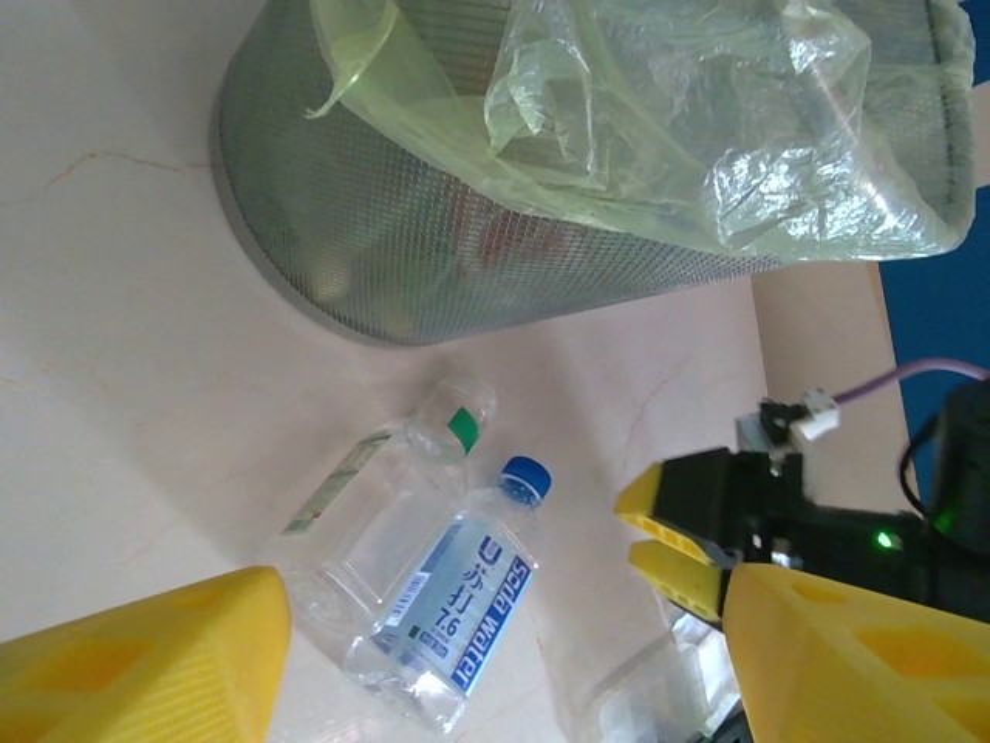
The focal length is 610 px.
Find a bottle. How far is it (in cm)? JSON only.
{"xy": [427, 649], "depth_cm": 29.5}
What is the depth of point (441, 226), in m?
0.23
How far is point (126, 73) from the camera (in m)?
0.30
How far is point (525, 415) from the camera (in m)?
0.45
